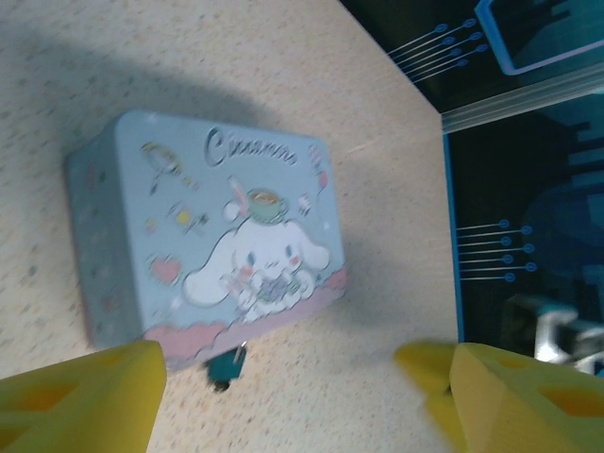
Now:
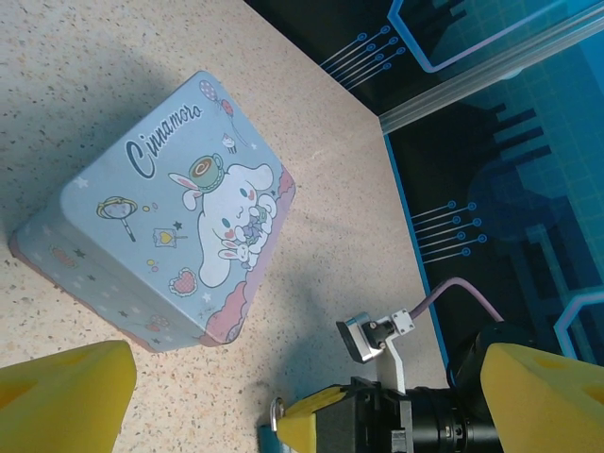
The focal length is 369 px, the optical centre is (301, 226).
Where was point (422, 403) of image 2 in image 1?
moved
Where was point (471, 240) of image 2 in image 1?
[518, 266]
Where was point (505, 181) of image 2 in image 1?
[571, 210]
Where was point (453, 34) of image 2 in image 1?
[548, 36]
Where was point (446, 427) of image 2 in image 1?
out of view
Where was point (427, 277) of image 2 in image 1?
[462, 296]
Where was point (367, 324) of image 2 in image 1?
moved
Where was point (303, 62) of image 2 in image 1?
[370, 50]
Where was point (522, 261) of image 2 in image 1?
[571, 301]
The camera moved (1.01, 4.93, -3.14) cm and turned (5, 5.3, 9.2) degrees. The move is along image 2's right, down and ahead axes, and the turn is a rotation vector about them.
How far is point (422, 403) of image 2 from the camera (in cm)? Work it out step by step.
Match in image 1: it moved, so can't triangulate
Estimated depth: about 30.4 cm
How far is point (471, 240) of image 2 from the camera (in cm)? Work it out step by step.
Match in image 1: (518, 266)
Lens distortion: small
Corrected for the turn = (518, 266) rotated by (-5, -5.3, -9.2) degrees = (482, 265)
Parallax in y = 265 - 240 = 25 px
Pixels from centre = 265 - 226 = 39 px
Depth = (focal length * move down - pixels from centre * move ahead) / parallax = (369 * 4.93 - 39 * (-3.14)) / 25 = (1819.17 - (-122.46)) / 25 = 1941.63 / 25 = 77.7 cm
